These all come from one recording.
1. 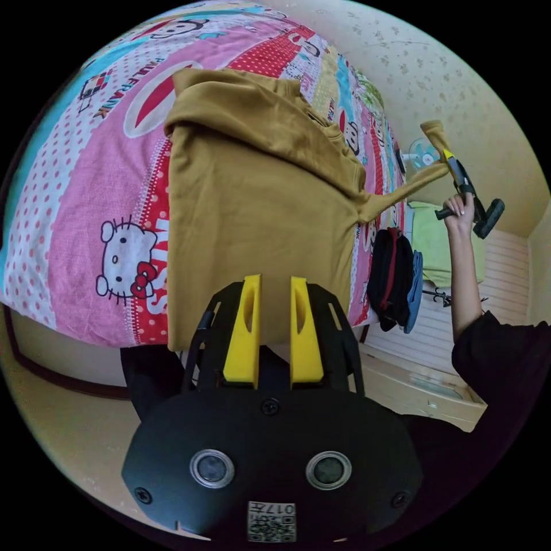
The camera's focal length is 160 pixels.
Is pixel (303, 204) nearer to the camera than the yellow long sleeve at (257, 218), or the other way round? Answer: the yellow long sleeve at (257, 218)
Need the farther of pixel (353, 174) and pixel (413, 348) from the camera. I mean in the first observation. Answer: pixel (413, 348)
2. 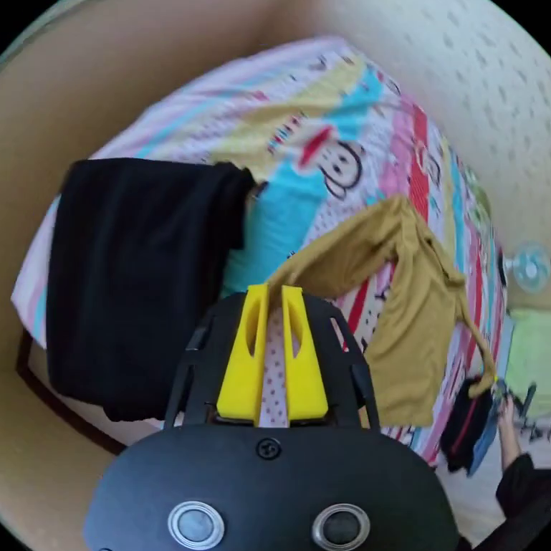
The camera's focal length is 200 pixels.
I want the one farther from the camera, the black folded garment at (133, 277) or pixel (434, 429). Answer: pixel (434, 429)
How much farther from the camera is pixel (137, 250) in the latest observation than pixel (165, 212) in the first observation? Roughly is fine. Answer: 3 cm
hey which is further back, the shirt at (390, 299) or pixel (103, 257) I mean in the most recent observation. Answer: the shirt at (390, 299)
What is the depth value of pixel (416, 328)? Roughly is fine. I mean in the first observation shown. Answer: 183 cm
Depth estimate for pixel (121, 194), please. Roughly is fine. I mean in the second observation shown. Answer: 18 cm
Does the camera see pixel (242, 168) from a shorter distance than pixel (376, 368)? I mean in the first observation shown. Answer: yes
